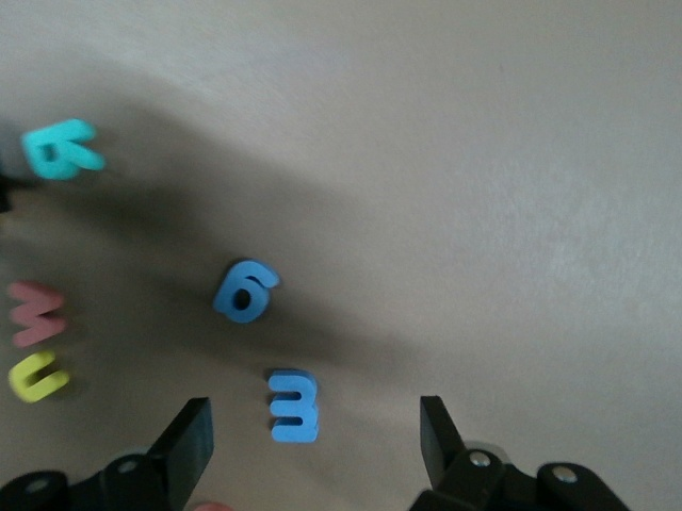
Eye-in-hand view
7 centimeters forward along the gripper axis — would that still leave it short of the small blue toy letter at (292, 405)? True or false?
False.
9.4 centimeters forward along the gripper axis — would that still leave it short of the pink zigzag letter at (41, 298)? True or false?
False.
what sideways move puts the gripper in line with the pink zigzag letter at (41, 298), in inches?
Left: 6 inches.
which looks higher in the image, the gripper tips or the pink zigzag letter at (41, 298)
The pink zigzag letter at (41, 298).
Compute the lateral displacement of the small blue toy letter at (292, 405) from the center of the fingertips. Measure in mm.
Left: 15 millimeters.
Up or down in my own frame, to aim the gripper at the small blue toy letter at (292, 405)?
Down.
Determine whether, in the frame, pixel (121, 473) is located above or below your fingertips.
Below.
